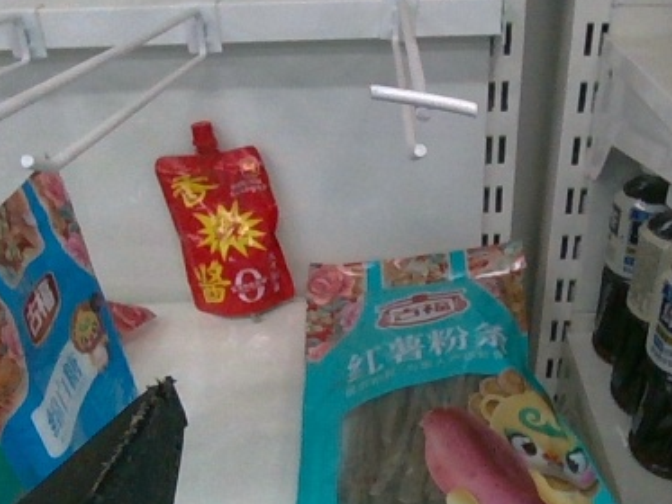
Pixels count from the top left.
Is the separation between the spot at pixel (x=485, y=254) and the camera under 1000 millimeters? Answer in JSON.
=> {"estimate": true}
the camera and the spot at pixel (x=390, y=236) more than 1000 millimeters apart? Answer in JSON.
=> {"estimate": false}
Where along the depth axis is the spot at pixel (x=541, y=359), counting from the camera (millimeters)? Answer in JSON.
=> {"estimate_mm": 753}
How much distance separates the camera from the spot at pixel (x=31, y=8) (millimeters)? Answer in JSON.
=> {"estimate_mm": 556}
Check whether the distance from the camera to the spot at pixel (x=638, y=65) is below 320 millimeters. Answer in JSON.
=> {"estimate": false}
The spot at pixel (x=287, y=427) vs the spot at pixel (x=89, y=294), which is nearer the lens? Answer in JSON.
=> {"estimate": "spot at pixel (x=89, y=294)"}
